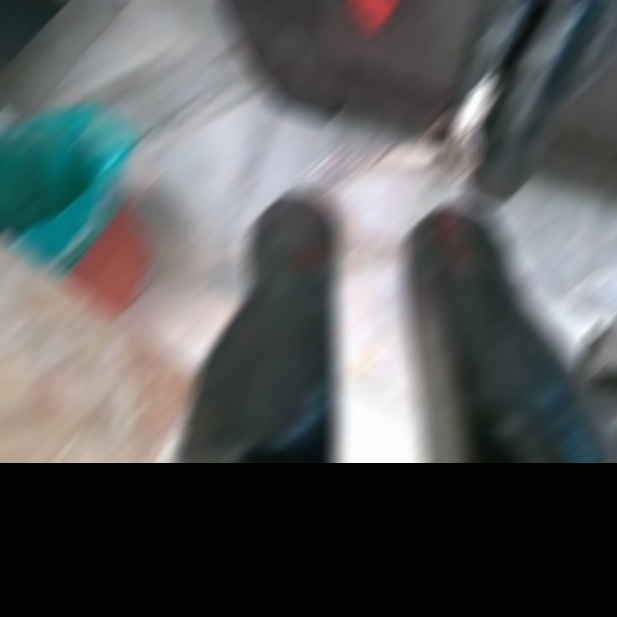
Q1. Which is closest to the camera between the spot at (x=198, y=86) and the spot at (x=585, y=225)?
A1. spot at (x=585, y=225)

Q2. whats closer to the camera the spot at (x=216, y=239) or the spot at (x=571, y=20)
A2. spot at (x=571, y=20)

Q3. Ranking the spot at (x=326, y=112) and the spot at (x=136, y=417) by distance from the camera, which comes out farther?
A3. spot at (x=326, y=112)

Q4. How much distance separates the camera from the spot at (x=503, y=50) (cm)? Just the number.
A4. 12.5

